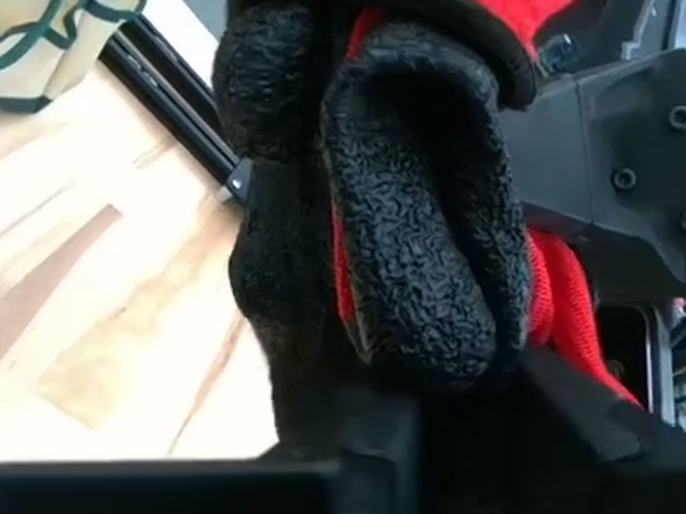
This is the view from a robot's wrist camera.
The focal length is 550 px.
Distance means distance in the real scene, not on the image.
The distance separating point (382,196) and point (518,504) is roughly 5.4cm.
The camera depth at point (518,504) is 8.5cm.
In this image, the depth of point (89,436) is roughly 35.8cm.
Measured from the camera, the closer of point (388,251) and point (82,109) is point (388,251).
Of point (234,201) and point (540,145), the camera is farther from point (234,201).
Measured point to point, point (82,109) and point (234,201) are 15.1cm apart.
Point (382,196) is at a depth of 7.7cm.
